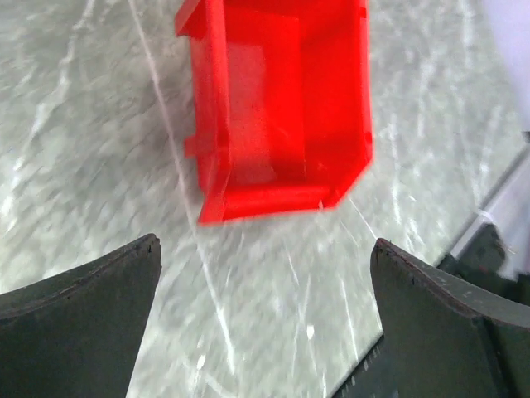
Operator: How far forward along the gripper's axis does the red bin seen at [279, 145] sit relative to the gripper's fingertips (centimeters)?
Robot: 15.5 centimeters
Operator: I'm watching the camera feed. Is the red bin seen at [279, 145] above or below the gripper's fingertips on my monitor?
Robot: above
